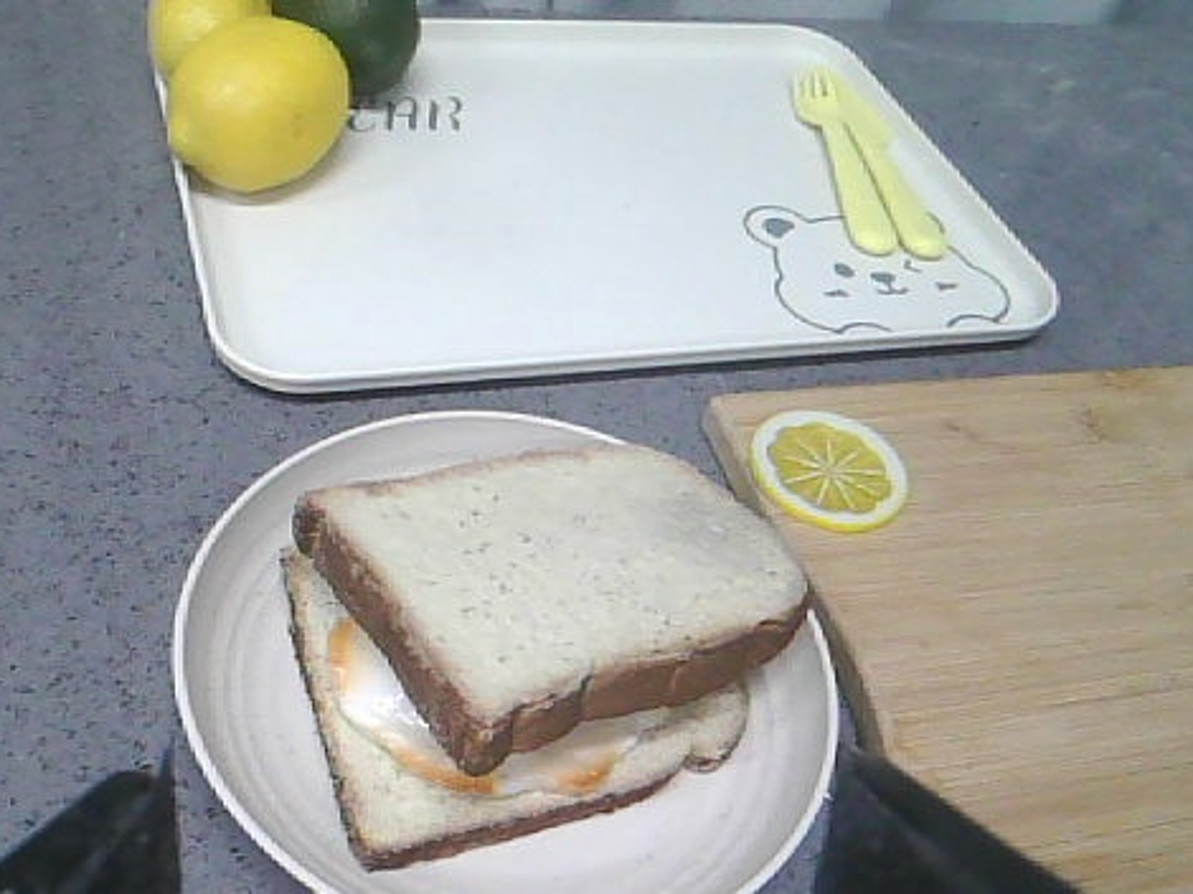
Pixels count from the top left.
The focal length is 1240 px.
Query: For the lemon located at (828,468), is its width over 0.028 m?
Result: Yes
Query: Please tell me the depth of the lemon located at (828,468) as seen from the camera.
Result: About 0.461 m
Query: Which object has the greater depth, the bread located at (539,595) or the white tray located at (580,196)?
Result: The white tray
